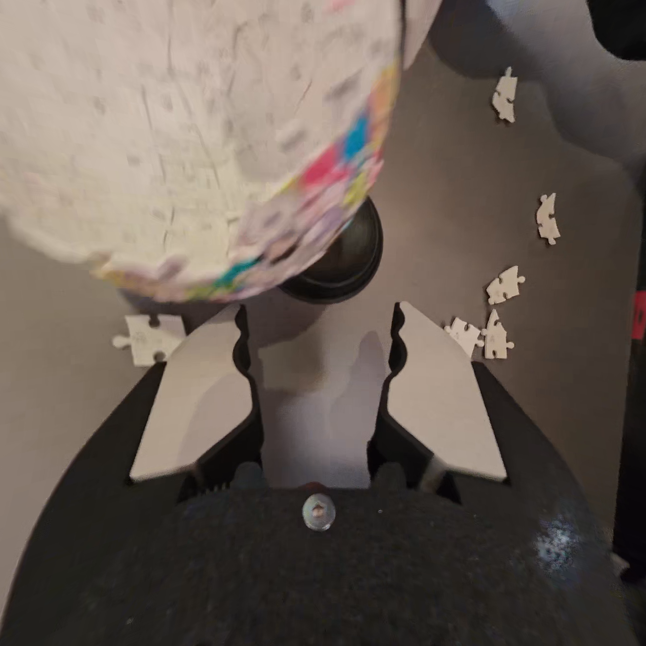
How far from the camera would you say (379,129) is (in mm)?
71

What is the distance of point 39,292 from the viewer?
13.0 cm

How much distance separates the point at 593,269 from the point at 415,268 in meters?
0.218

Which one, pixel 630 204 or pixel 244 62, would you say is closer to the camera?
pixel 244 62

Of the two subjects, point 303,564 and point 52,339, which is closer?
point 303,564

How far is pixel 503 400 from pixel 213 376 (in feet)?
0.275

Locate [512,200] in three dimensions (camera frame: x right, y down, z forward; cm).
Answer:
(16.6, -10.8, 23.8)

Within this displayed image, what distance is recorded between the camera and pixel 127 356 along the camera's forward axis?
14.2 cm

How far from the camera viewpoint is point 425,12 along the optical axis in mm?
110

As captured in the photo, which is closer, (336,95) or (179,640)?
(179,640)

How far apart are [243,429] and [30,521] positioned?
0.485 ft

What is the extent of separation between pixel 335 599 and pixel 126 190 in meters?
0.087

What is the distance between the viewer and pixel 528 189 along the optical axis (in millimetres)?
245

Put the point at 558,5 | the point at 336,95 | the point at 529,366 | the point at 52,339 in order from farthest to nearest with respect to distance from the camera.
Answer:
the point at 558,5 → the point at 529,366 → the point at 52,339 → the point at 336,95

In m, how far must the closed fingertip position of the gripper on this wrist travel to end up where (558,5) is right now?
0.394

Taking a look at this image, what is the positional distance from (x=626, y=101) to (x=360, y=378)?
1.417 feet

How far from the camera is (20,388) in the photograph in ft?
0.418

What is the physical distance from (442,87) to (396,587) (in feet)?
0.974

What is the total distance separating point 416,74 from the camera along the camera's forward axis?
8.11 inches

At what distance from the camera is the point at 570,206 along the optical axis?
264 millimetres

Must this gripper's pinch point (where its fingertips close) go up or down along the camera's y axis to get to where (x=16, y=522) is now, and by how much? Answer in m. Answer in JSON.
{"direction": "down", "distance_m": 0.102}

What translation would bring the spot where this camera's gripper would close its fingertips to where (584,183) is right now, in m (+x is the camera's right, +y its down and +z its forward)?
(0.264, -0.131, 0.129)

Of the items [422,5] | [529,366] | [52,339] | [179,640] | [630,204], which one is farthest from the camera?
[630,204]

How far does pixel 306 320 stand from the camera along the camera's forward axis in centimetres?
17.5

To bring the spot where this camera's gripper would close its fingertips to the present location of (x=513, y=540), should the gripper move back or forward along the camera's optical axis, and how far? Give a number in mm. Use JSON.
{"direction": "back", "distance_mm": 95}

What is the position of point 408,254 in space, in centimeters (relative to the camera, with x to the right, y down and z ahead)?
(6.4, -5.1, 20.2)

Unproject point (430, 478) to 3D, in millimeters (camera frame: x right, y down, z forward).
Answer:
(25, 37, 64)
